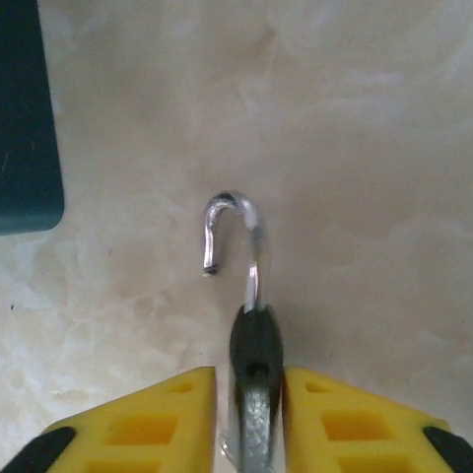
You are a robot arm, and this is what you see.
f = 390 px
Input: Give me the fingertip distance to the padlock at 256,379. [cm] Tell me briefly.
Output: The gap between the jaw tips and the padlock at 256,379 is about 1.1 centimeters.
